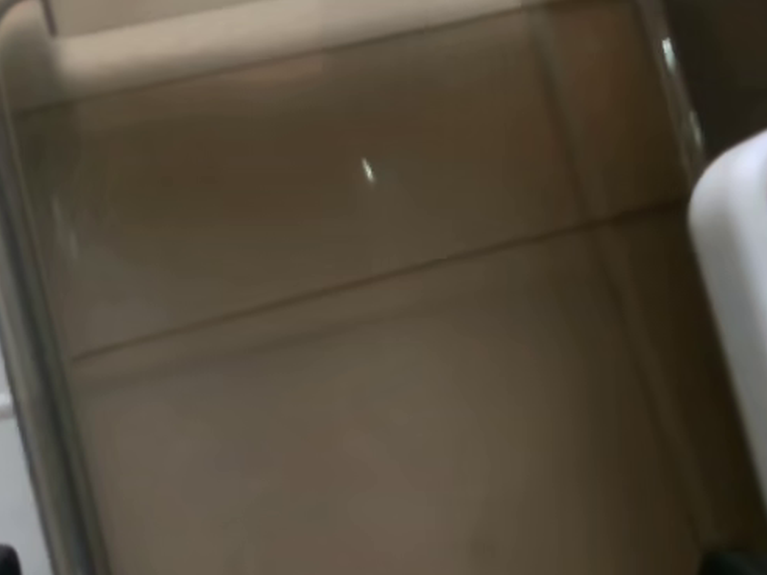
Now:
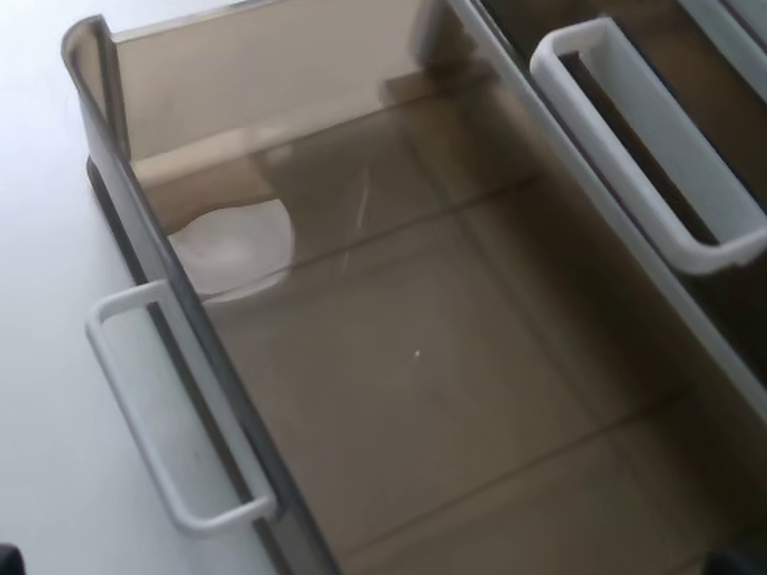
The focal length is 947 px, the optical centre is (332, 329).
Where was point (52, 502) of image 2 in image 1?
out of view
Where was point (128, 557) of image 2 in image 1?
out of view
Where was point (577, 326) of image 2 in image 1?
[734, 521]
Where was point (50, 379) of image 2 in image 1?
out of view
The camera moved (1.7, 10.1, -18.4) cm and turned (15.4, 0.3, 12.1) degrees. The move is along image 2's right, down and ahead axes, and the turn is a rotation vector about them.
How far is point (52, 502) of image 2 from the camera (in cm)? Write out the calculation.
In image 1: out of view, so can't triangulate
Depth: about 37.8 cm
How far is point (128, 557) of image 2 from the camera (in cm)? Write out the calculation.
In image 1: out of view, so can't triangulate
Depth: about 37.4 cm
